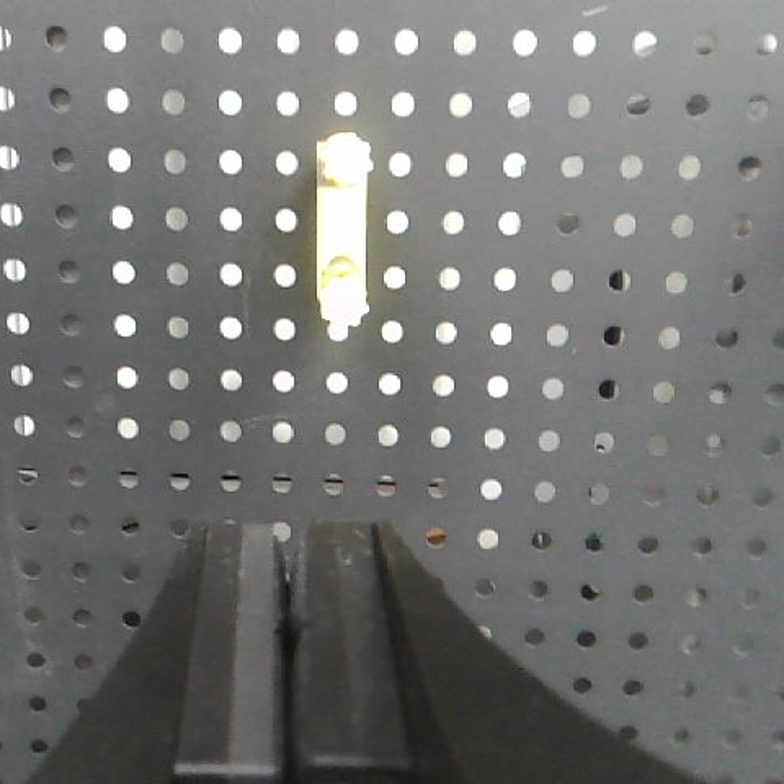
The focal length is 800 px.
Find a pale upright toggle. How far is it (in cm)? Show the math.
Location: (340, 237)
Opposite edges: (317, 235), (366, 236)
Size in the image = √((366 − 317)² + (236 − 235)²) = 49 px
Physical size ≈ 1.4 cm
Distance = focal length × physical size ÷ size in the image = 800 × 1.4 ÷ 49 = 22.9 cm
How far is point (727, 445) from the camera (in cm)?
24.2
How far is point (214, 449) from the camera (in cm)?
24.7
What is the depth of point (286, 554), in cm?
24.2
